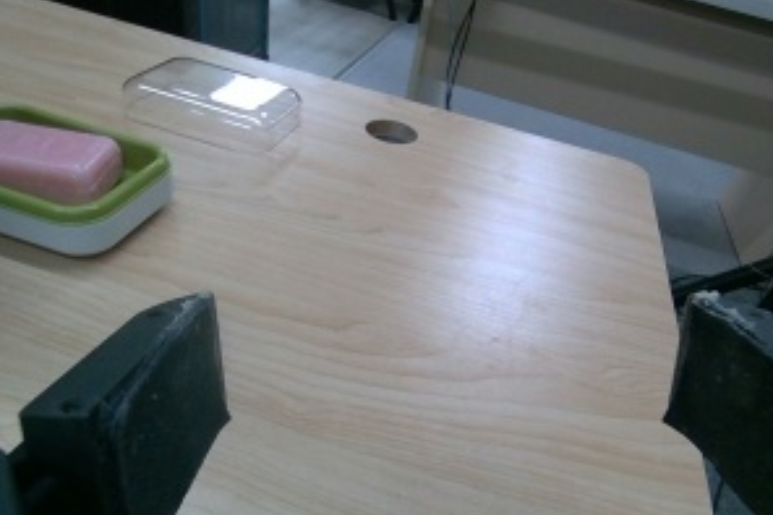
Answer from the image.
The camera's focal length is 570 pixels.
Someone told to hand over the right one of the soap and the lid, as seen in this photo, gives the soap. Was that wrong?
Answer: yes
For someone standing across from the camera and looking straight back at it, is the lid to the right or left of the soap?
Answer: left
